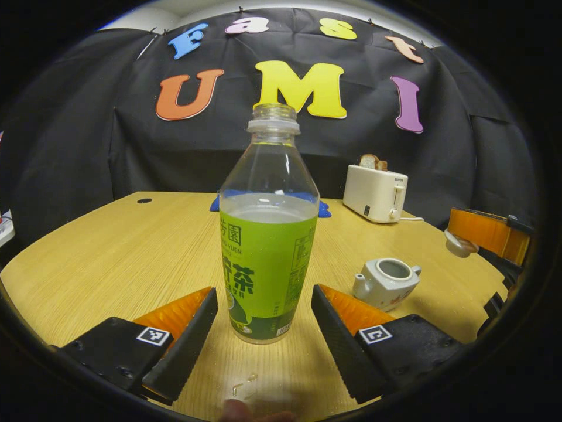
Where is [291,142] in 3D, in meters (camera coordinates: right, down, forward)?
(0.007, -0.045, 0.101)

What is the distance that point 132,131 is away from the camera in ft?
1.743

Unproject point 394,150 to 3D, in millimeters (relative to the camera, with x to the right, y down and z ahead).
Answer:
(459, -268, 601)

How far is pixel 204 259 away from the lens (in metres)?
0.248

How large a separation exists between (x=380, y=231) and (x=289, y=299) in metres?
0.371

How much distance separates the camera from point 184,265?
0.741 ft

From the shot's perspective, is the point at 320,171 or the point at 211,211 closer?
the point at 211,211

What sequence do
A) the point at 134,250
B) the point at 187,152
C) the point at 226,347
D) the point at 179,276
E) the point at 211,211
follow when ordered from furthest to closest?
the point at 187,152
the point at 211,211
the point at 134,250
the point at 179,276
the point at 226,347

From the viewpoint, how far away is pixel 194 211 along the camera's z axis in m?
0.456

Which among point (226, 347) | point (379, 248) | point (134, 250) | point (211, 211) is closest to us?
point (226, 347)

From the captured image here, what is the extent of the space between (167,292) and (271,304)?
0.465 feet

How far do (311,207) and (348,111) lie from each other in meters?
0.654

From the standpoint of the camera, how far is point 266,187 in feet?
0.297

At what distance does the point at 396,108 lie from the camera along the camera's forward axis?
523 millimetres

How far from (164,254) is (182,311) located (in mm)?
190

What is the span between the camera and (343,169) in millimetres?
626

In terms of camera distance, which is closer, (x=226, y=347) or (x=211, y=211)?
(x=226, y=347)

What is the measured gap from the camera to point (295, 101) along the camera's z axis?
1.786 ft

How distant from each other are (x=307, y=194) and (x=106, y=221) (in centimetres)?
50.1

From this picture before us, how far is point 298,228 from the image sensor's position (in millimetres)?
96

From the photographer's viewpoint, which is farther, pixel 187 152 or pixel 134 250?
pixel 187 152

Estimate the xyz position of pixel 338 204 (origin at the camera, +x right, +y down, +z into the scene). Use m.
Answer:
(0.192, -0.023, 0.600)

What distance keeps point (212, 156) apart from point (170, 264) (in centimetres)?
49.9
